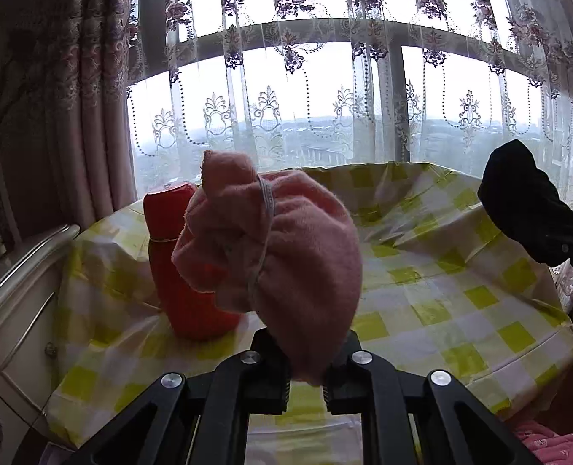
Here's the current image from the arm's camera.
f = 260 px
<question>I want to know how far the bunched pink cloth at (281, 251) is from the camera. Measure in cm.</question>
<answer>8.1 cm</answer>
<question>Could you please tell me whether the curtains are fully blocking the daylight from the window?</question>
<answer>No, daylight shines through.</answer>
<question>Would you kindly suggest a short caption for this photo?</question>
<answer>Robot gripper by a bed and bright window</answer>
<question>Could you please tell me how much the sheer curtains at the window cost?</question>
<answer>I'm afraid I can't tell what the curtains cost from a photo.</answer>
